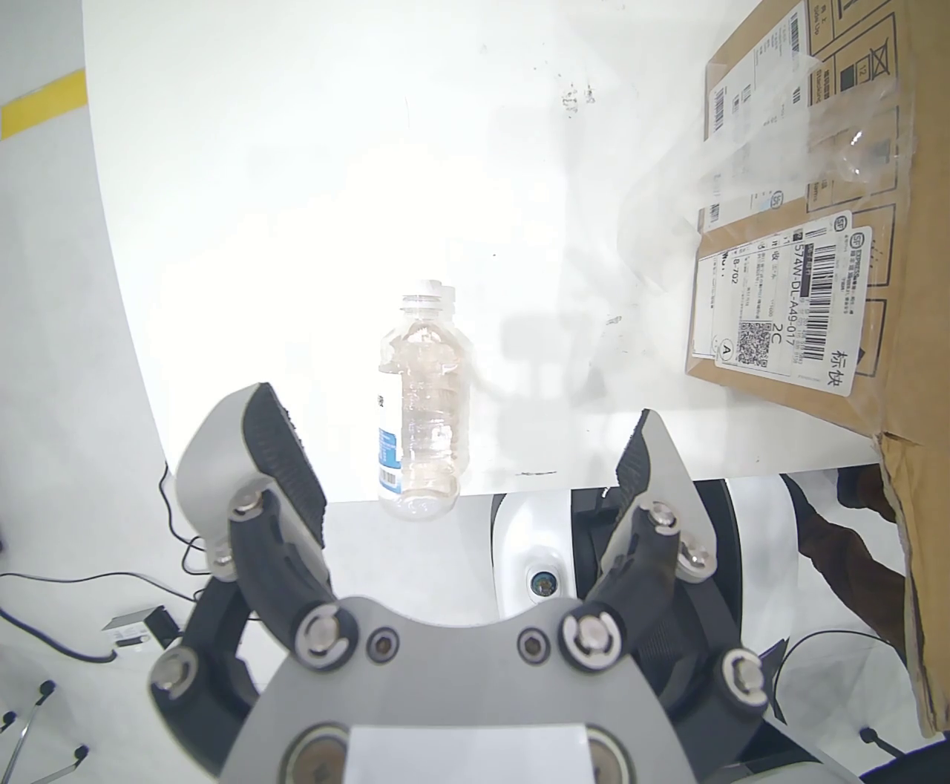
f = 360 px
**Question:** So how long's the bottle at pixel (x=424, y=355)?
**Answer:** approximately 18.9 cm

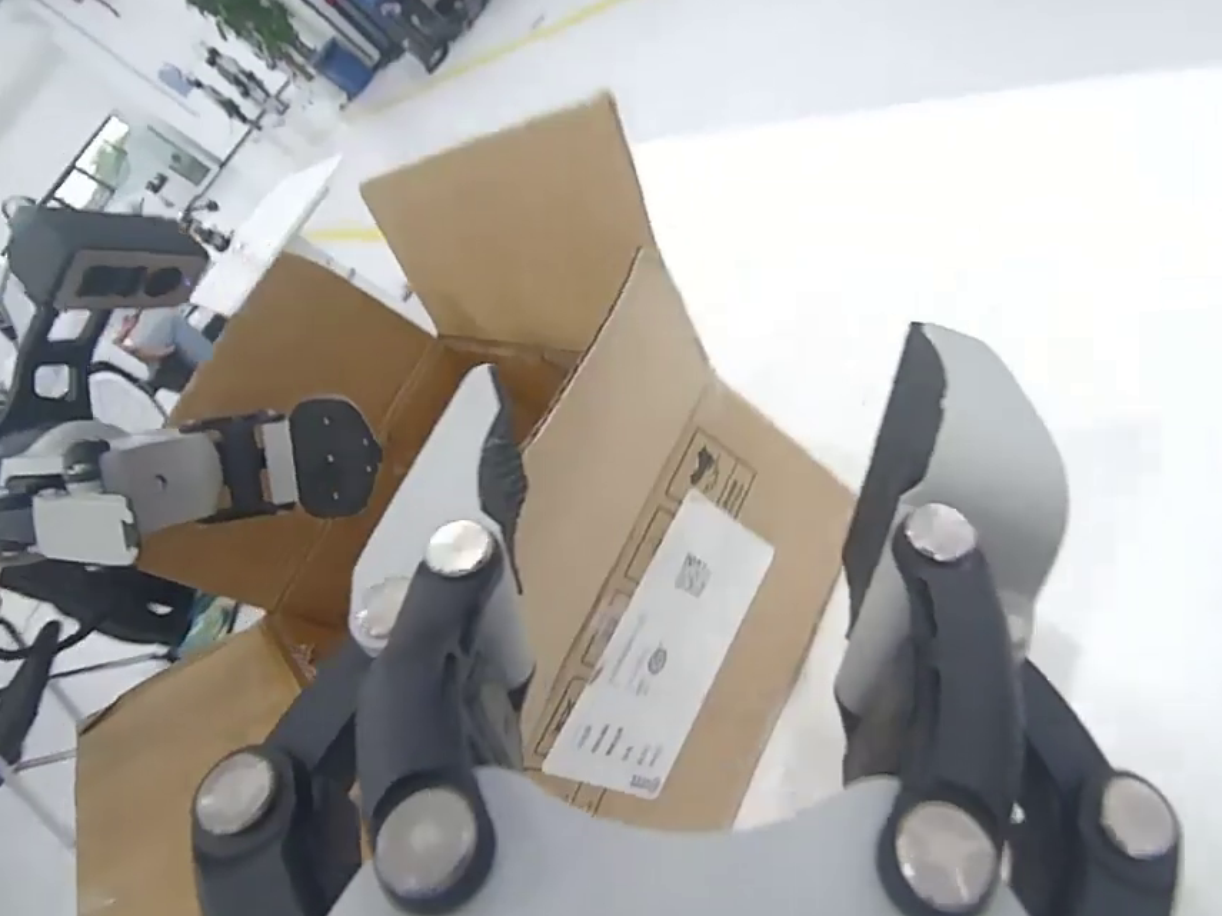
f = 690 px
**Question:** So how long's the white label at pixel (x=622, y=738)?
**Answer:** approximately 11.6 cm

